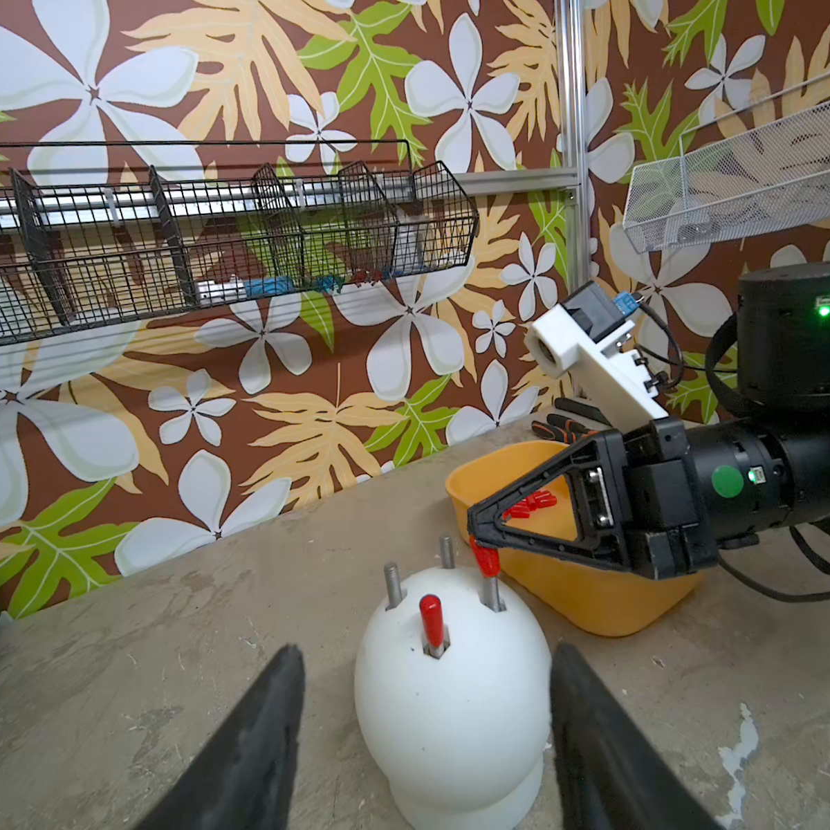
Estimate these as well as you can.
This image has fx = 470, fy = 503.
Check the distance from my fingertips to the held sleeve near (484,559).
(A) 163 millimeters
(B) 76 millimeters
(C) 350 millimeters
(D) 750 millimeters
(A)
Compute the distance between the fingertips and the fitted sleeve near (433,615).
(A) 19 millimeters
(B) 73 millimeters
(C) 37 millimeters
(D) 142 millimeters
(D)
